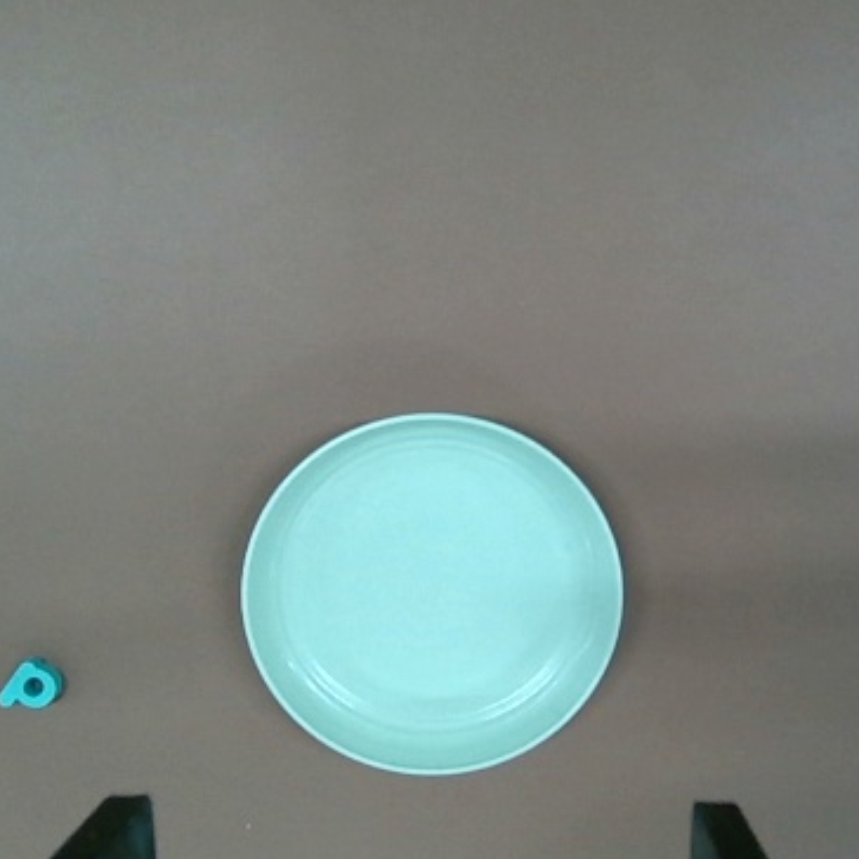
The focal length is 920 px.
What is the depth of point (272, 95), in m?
0.45
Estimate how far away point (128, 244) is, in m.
0.46
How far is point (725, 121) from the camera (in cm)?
45.8
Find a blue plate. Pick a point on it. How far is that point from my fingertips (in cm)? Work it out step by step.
Where the fingertips would meet: at (431, 822), depth ≈ 16.4 cm
Blue plate: at (430, 593), depth ≈ 50.2 cm
Ahead = object depth - fingertip depth = 50.2 - 16.4 = 33.8 cm
Right of the fingertips ≈ -2.3 cm
Down from the fingertips ≈ -0.3 cm
Distance = √(ahead² + right² + down²) = √(33.8² + (-2.3)² + (-0.3)²) = 33.9 cm
